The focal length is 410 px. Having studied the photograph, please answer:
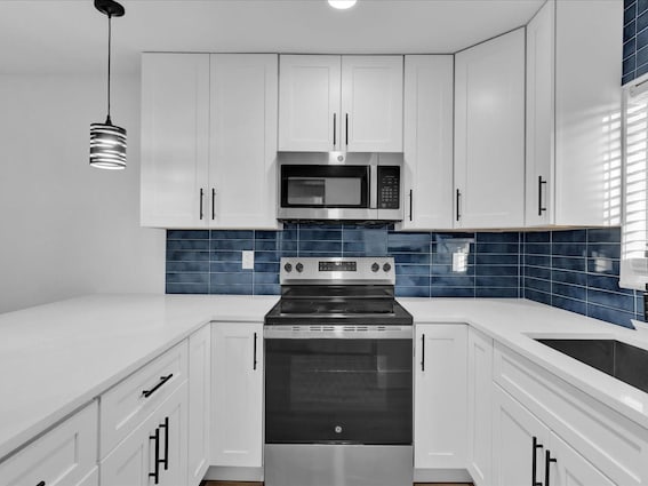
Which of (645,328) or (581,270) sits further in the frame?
(581,270)

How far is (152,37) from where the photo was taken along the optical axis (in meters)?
2.16

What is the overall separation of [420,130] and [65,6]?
1858 millimetres

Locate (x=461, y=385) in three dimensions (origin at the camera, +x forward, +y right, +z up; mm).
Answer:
(2036, 692, -720)

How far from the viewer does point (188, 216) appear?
2348 millimetres

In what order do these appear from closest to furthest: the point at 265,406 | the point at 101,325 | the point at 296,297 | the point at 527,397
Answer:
1. the point at 527,397
2. the point at 101,325
3. the point at 265,406
4. the point at 296,297

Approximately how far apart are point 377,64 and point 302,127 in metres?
0.57

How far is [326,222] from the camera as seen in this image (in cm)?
257

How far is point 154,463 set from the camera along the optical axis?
56.1 inches

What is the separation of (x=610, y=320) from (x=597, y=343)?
0.33 metres

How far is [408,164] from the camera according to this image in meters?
2.33

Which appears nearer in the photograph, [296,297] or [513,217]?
[513,217]

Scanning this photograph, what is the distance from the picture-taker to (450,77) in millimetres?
2319

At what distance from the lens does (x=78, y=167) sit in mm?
2682

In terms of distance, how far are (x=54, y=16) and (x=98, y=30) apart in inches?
7.5

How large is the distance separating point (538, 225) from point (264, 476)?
5.94 ft

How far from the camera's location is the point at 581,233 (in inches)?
80.6

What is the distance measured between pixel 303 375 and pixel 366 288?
80cm

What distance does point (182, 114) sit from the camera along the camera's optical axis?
2.34m

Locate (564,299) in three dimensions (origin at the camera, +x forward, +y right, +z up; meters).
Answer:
(2.17, 1.29, -0.30)

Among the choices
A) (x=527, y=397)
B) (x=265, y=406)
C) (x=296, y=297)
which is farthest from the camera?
(x=296, y=297)

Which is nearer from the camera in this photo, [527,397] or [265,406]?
[527,397]

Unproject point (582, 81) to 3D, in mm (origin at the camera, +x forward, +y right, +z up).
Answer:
(1772, 1137, 709)
